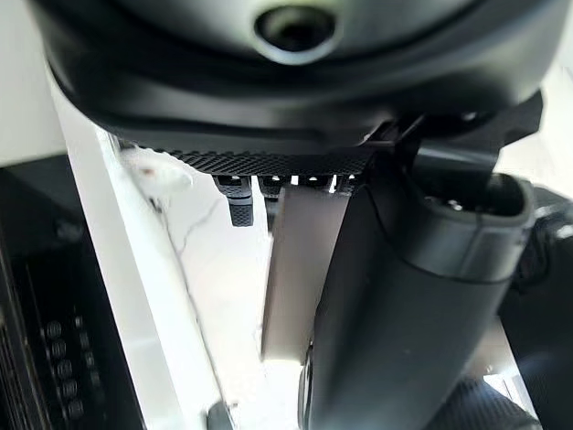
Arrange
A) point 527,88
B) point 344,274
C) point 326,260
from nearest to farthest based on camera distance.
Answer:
1. point 527,88
2. point 344,274
3. point 326,260

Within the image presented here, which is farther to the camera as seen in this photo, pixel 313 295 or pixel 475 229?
pixel 313 295

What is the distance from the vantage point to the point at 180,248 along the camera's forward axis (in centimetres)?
90.1

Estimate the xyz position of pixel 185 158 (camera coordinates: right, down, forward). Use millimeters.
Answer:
(-31, -17, 88)

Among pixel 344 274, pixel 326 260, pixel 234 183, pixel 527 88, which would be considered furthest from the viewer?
pixel 234 183

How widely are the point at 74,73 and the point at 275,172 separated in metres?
0.059

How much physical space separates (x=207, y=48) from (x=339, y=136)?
0.099 ft

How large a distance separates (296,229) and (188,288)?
2.838 feet

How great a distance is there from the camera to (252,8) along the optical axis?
0.140ft

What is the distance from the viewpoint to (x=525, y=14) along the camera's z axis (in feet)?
0.121

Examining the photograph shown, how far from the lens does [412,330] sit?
0.060m

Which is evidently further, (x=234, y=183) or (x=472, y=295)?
(x=234, y=183)

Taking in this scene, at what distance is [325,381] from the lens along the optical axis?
8.0cm

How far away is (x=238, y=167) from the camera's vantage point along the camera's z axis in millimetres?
100

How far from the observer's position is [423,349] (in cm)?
6.1

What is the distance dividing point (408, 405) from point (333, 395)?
0.020 meters

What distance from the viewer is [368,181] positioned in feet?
0.210

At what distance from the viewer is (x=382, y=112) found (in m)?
0.053

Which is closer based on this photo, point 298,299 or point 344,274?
point 344,274

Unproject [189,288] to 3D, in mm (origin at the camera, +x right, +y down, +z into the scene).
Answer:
(-303, 231, 871)

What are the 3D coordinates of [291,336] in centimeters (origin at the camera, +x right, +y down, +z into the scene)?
(0.2, 4.3, 9.6)
